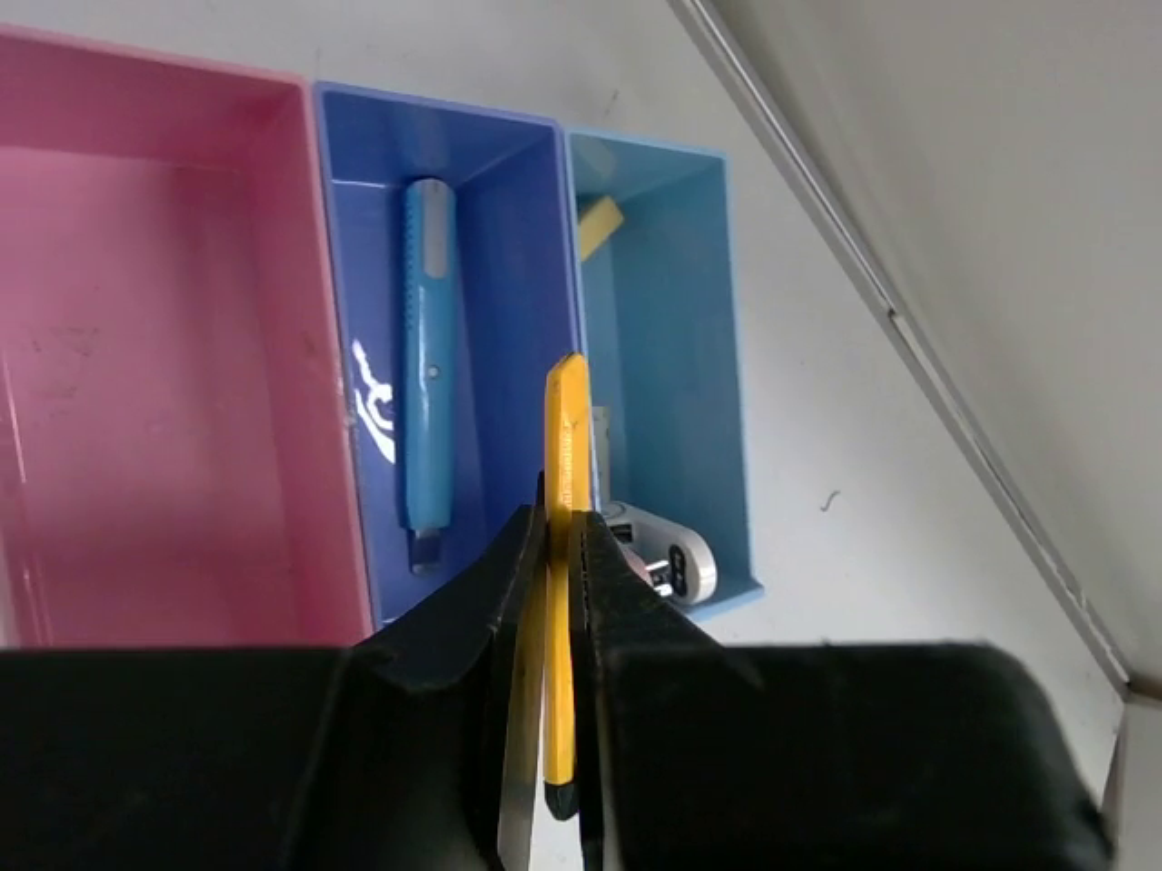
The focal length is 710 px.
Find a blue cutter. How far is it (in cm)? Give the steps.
Pixel: (423, 362)
Edge pixels: (429, 565), (432, 178)
Span in the image = sqrt((432 - 429)**2 + (565 - 178)**2) = 387 px
Real span ~ 13.9 cm
Depth = focal length * real span / span in the image = 710 * 13.9 / 387 = 25.5 cm
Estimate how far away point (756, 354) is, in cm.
38.0
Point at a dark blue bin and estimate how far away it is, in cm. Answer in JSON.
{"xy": [494, 273], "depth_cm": 25.0}
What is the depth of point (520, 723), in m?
0.090
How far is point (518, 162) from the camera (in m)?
0.228
